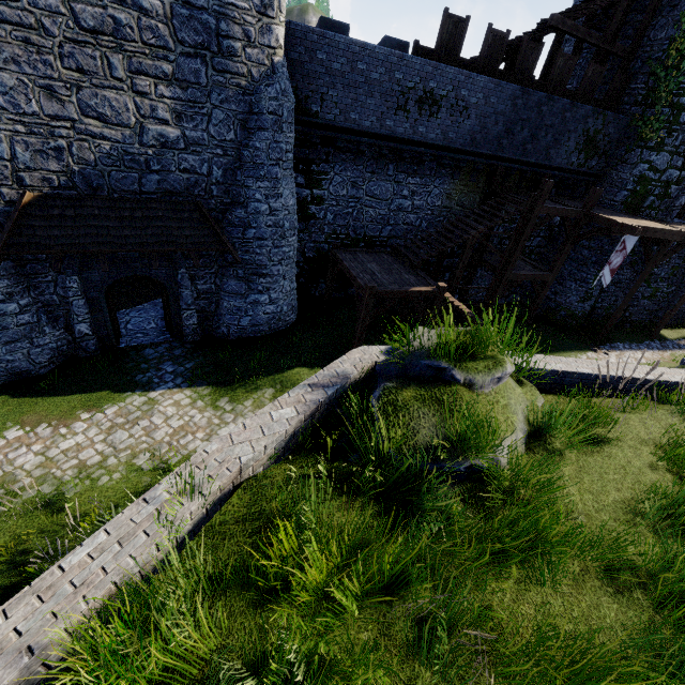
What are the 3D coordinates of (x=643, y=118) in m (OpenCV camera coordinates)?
(14.43, -10.74, 16.41)

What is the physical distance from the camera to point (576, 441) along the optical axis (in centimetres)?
476

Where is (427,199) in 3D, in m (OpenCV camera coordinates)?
(4.10, -6.88, 16.48)

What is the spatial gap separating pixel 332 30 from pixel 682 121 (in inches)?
634

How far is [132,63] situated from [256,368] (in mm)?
8979

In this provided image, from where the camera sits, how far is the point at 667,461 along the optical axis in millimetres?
5059

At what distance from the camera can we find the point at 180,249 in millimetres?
10742

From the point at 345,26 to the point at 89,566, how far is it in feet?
64.3

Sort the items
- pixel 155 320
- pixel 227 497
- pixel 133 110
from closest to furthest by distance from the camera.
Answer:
pixel 227 497, pixel 133 110, pixel 155 320

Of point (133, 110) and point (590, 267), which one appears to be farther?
point (590, 267)

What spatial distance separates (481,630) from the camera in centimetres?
295

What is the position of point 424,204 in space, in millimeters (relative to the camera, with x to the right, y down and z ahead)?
(3967, -6663, 16594)

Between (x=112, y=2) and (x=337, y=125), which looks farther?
(x=337, y=125)

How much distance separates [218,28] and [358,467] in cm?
1152

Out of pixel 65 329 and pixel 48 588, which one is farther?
pixel 65 329

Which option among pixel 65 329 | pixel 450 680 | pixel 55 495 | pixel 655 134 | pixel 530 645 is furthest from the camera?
pixel 655 134

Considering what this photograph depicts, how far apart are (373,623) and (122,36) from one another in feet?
41.0

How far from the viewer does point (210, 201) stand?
37.1ft

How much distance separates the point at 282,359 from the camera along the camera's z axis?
41.6ft

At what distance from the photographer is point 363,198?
15.4 m

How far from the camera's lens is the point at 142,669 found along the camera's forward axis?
2508 millimetres

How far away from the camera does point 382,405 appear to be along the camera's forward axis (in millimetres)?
4598

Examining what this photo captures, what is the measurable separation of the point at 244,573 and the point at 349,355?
12.4ft
